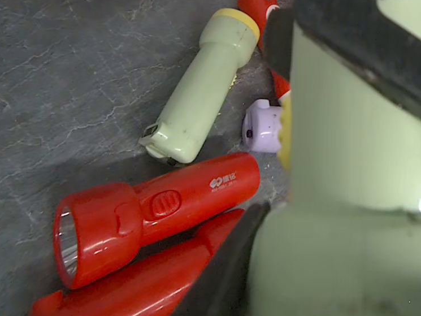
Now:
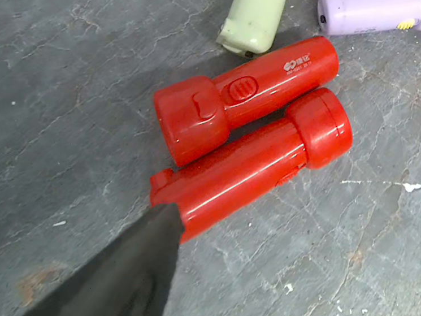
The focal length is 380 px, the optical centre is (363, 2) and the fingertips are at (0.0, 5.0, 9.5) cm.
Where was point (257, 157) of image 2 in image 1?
[163, 283]
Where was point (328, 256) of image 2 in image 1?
out of view
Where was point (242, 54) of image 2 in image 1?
[164, 160]
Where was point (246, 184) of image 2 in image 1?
[144, 315]
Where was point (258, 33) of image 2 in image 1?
[188, 142]
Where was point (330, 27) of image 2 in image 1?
[255, 144]
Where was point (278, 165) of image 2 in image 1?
[182, 295]
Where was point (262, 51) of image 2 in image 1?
[187, 161]
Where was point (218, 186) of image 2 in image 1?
out of view
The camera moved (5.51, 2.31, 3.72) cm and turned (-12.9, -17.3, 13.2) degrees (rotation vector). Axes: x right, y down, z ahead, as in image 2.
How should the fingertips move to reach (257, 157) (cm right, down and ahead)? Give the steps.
In image 1: (163, 283)
Lens distortion: small
Without the rotation = (163, 283) rotated by (12.9, 17.3, -13.2) degrees = (353, 171)
Shift in x = 353 − 257 = 96 px
Pixels from centre = 353 − 363 = -10 px
Depth = (focal length × move right − pixels from centre × move ahead) ÷ shift = (380 × 5.51 − (-10) × 3.72) ÷ 96 = (2093.8 − (-37.2)) ÷ 96 = 2131 ÷ 96 = 22.2 cm
Right of the camera ≈ -6.2 cm
Down from the camera ≈ 8.5 cm
From the fingertips = (right, down, depth) − fingertips = (-6.2, 8.5, 22.2) − (0.0, 5.0, 9.5) = (-6.2, 3.5, 12.7) cm
Between the fingers? no
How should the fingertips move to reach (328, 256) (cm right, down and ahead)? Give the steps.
In image 1: out of view, so can't triangulate
Depth ≈ 25.7 cm
Right of the camera ≈ -2.4 cm
Down from the camera ≈ 16.1 cm
From the fingertips = (right, down, depth) − fingertips = (-2.4, 16.1, 25.7) − (0.0, 5.0, 9.5) = (-2.4, 11.1, 16.2) cm
Between the fingers? no
